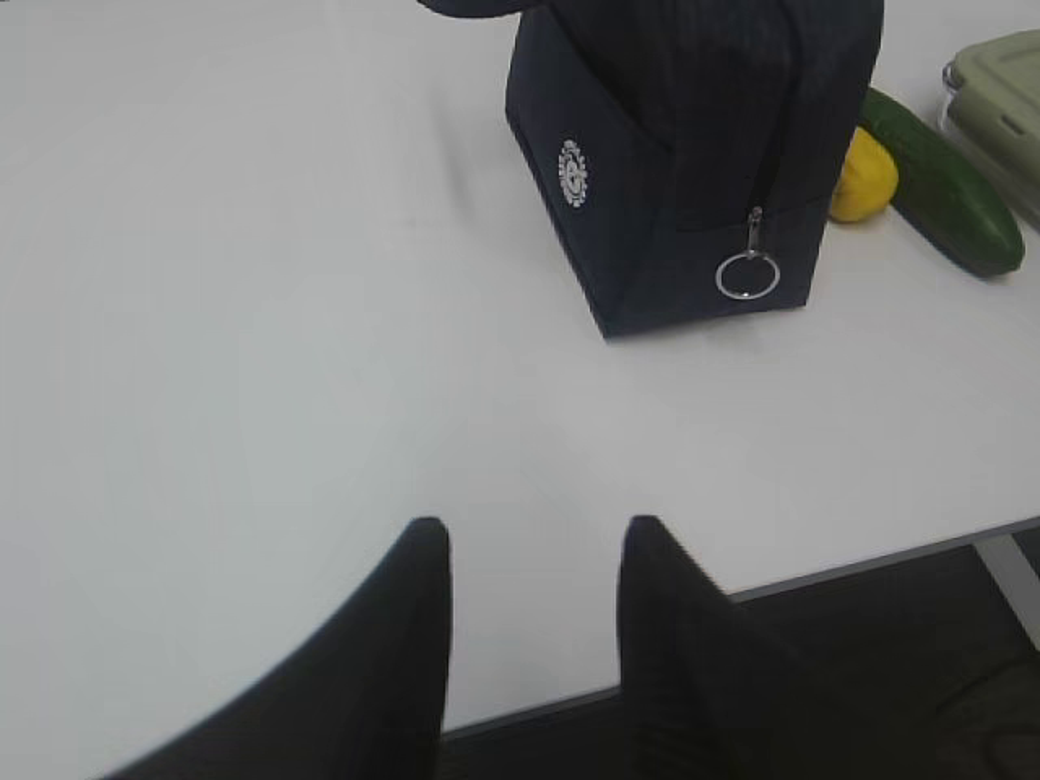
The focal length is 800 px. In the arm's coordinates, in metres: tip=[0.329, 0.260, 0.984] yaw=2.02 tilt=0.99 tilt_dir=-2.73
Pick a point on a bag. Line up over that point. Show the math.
Bag: pixel (683, 161)
Spot straight below the gripper: (499, 767)
Gap right in the image ≈ 0.054 m
Gap up in the image ≈ 0.167 m
Image right, in the arm's axes = (cos(yaw), sin(yaw)) = (cos(2.02), sin(2.02)) = (-0.434, 0.901)
Image up, in the arm's axes = (-sin(yaw), cos(yaw)) = (-0.901, -0.434)
Move = gap right × image right + gap up × image up = 0.054 × (-0.434, 0.901) + 0.167 × (-0.901, -0.434) = (-0.174, -0.024) m
New position = tip + move = (0.329, 0.260) + (-0.174, -0.024) = (0.155, 0.236) m
Length of the move = √((-0.174)² + (-0.024)²) = 0.176 m
Already lined up (within 0.02 m)? 0.176 ≥ 0.02, so no
